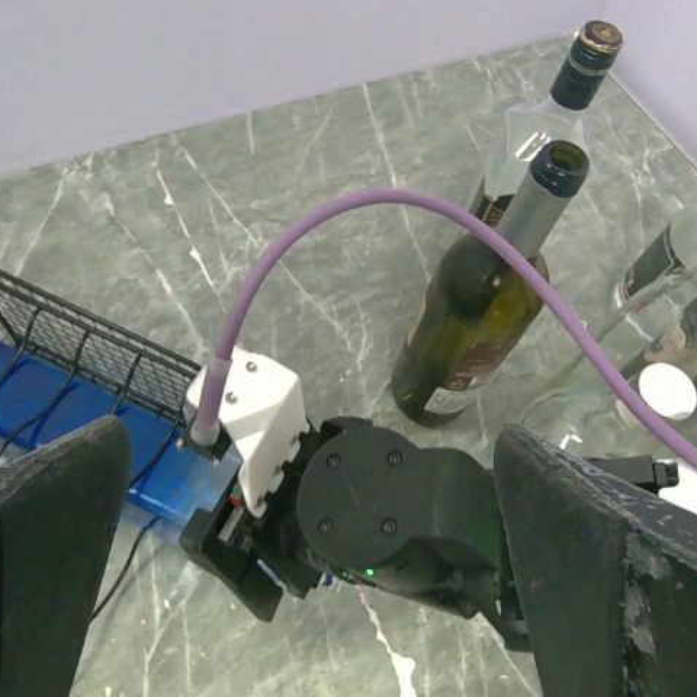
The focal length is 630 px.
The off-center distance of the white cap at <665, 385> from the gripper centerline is 18.1 cm to the right.
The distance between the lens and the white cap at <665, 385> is 33.4 cm.
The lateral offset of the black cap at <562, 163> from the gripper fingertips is 12.0 cm to the right.
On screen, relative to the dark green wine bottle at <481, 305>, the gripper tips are lower.
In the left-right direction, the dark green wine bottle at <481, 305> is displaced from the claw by 9.6 cm to the right.
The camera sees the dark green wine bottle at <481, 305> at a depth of 39.9 cm.
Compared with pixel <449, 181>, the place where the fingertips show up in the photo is lower.
